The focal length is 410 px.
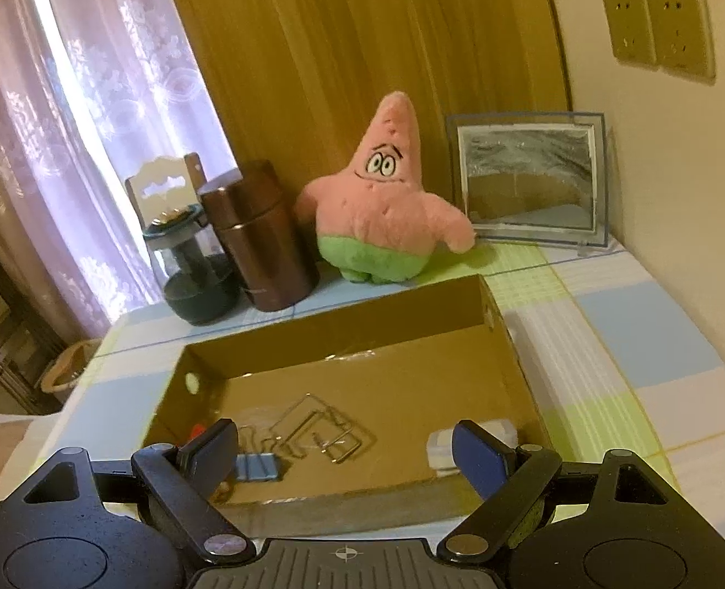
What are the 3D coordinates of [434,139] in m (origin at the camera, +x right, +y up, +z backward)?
(0.102, 0.219, -0.547)

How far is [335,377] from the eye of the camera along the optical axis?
42.3cm

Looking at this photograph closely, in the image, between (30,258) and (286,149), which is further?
(30,258)

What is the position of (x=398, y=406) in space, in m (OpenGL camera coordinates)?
(0.033, -0.104, -0.371)

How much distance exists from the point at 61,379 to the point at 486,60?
209.1 centimetres

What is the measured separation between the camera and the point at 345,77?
0.50m

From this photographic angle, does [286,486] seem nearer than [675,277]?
Yes

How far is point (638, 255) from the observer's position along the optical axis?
0.44 meters

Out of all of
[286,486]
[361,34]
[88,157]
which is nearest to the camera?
[286,486]

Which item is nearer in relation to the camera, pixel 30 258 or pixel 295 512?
pixel 295 512

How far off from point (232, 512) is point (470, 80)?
57.0 centimetres

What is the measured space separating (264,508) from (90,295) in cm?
185.2

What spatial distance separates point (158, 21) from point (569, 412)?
157.1 cm

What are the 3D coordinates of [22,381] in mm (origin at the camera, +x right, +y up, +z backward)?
(-1746, -406, -1553)

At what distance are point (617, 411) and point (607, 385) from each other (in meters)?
0.03

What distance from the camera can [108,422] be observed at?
45.3 centimetres

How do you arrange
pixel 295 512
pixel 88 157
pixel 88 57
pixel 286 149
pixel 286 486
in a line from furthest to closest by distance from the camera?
pixel 88 157 → pixel 88 57 → pixel 286 149 → pixel 286 486 → pixel 295 512

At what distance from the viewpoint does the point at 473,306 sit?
41.8cm

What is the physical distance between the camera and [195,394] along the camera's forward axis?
425 millimetres

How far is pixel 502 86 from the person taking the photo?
50.3 cm

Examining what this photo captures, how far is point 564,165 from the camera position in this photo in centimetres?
46.3

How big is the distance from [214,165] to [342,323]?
45.80 inches

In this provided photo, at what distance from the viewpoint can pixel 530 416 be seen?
0.27 m
